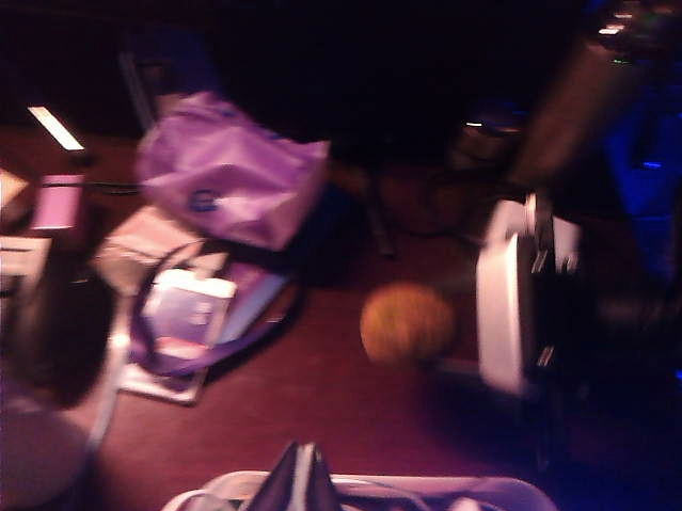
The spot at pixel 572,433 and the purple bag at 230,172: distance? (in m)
About 0.360 m
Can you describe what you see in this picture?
I see a dim, blurry view of a cluttered reddish surface with a crumpled purple bag, a badge-like card with a purple strap, a round orange-brown object, a white and black object, and part of a pale tray or bin at the bottom.
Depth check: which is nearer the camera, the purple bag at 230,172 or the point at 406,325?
The point at 406,325
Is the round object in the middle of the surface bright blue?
No, it's orange-brown.
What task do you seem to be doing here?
Possibly picking up items from a cluttered surface
